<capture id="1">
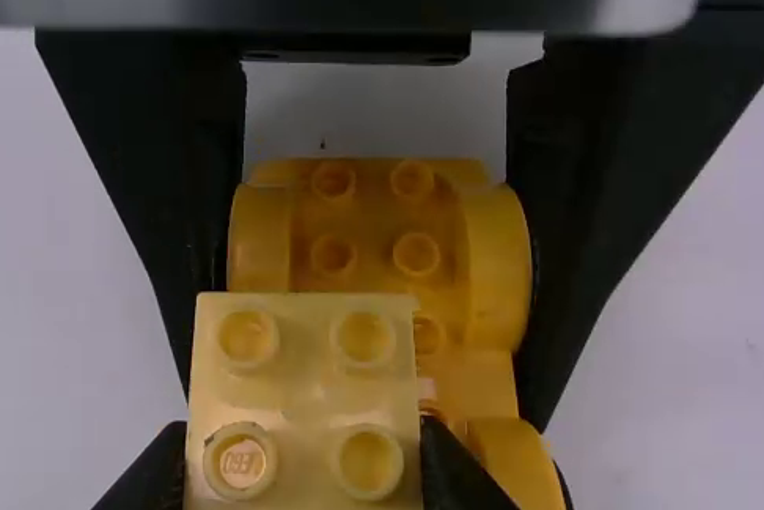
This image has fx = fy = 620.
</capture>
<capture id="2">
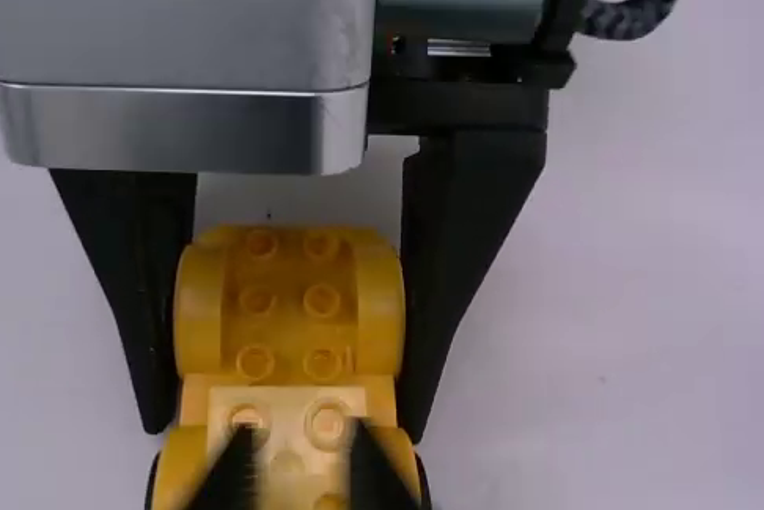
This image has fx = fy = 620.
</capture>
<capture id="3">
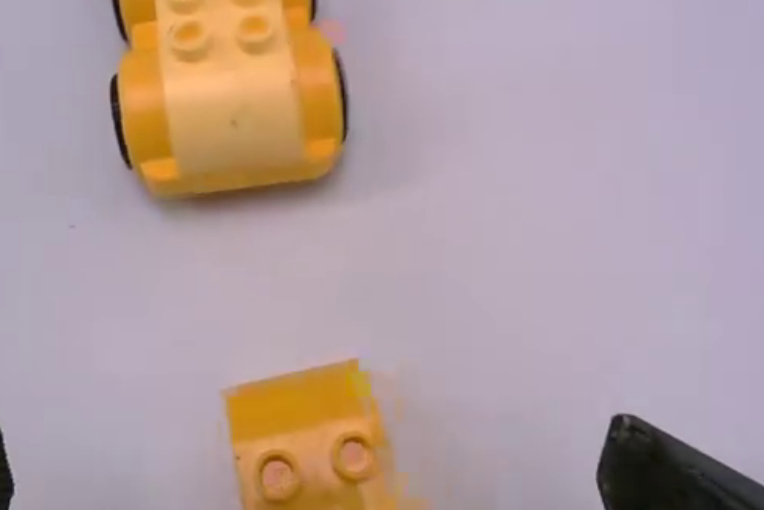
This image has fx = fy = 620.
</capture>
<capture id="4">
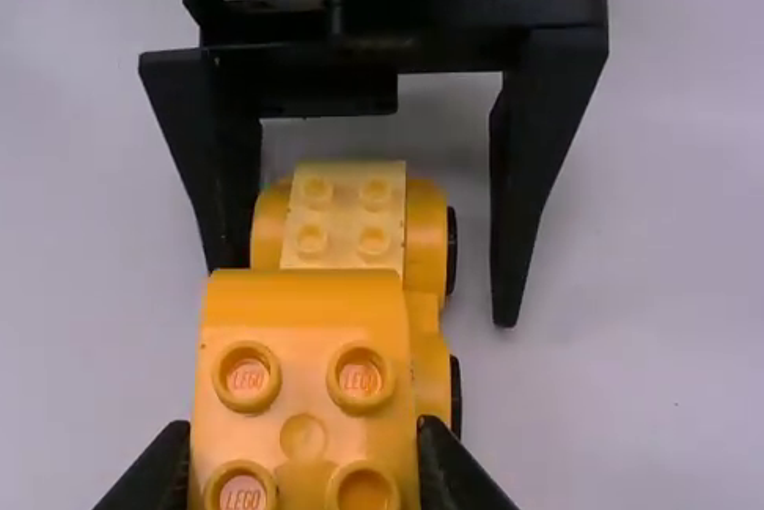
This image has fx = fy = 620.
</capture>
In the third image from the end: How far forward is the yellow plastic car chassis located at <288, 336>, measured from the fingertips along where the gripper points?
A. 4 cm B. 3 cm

A

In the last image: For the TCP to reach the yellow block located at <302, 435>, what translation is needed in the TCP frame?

right 0 cm, up 1 cm and back 1 cm

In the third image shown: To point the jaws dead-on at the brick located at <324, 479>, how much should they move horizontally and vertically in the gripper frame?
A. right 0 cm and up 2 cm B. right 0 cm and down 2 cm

B

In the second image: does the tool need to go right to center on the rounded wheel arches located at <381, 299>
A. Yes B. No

A

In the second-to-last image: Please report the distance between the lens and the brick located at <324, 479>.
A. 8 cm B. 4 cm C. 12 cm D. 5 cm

C

